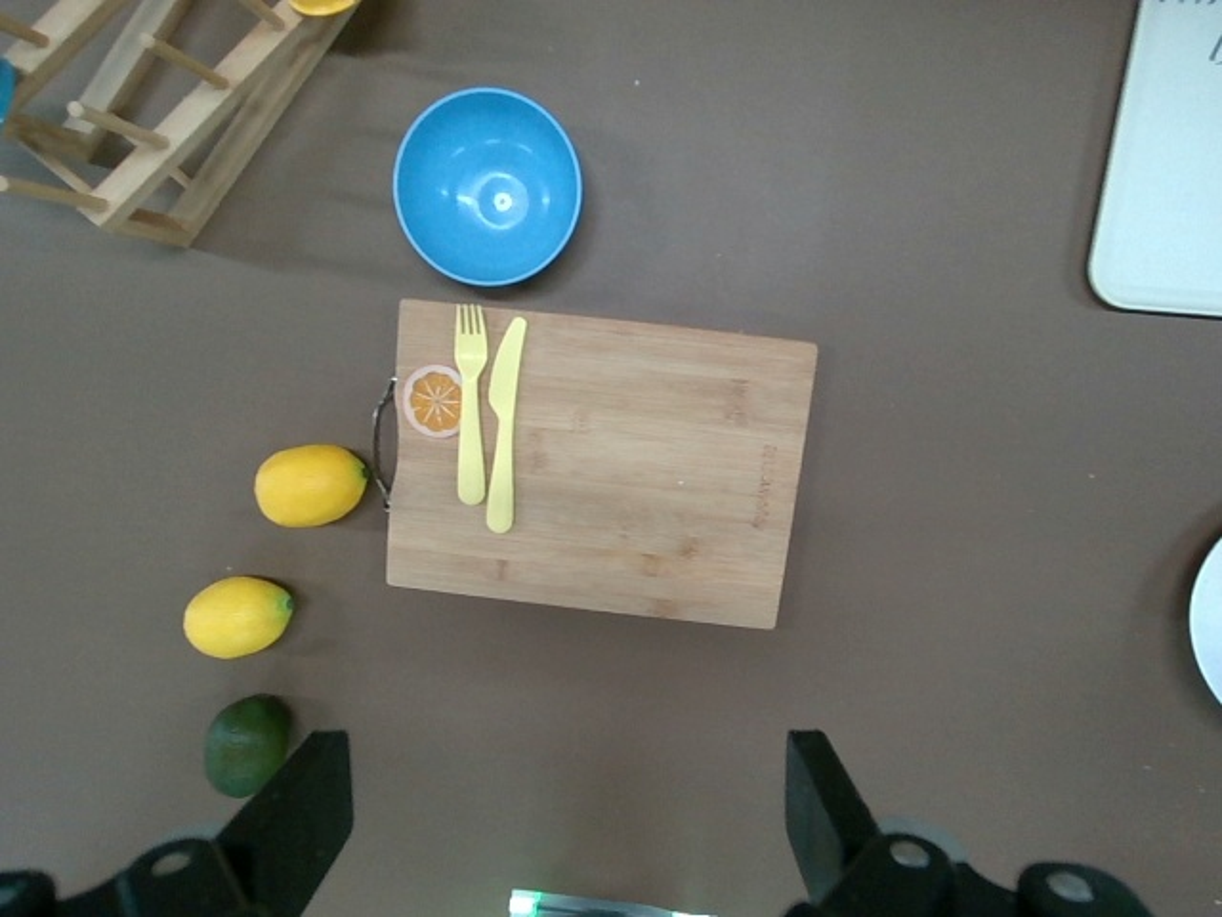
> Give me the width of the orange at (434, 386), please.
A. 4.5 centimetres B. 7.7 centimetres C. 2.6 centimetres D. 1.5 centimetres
A.
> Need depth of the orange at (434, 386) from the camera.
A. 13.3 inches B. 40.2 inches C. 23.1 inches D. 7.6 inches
C.
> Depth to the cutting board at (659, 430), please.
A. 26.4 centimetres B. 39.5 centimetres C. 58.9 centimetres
C.
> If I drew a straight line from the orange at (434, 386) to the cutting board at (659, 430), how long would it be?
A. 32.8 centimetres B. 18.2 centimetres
B.
